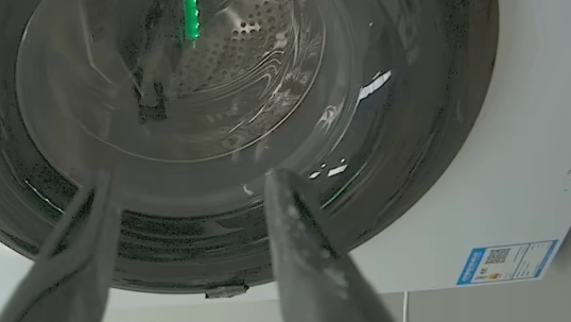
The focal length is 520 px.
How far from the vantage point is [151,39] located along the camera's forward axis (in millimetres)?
459

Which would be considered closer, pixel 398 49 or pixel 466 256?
pixel 398 49

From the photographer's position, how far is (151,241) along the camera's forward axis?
1.795 ft

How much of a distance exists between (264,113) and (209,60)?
8.4 cm

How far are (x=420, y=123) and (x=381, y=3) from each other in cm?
12.6

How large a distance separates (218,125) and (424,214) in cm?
25.5

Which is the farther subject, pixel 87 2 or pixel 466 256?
pixel 466 256

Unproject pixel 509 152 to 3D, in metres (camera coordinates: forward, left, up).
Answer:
(0.604, -0.233, 0.010)

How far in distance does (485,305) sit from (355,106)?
555 millimetres

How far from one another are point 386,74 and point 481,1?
89 millimetres

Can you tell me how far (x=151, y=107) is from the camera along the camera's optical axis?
502 millimetres

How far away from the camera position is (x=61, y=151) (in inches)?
18.78

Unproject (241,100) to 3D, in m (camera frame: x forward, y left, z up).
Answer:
(0.526, 0.045, 0.062)

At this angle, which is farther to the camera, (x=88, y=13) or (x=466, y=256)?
(x=466, y=256)

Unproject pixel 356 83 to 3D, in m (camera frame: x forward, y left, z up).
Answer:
(0.480, -0.060, 0.069)

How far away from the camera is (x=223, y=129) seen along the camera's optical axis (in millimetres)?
539

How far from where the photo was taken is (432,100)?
48.6 cm

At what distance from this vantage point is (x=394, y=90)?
1.578 ft

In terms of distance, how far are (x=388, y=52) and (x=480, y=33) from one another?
0.071 m

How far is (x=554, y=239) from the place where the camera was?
2.331ft

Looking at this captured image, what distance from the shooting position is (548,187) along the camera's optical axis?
2.137ft
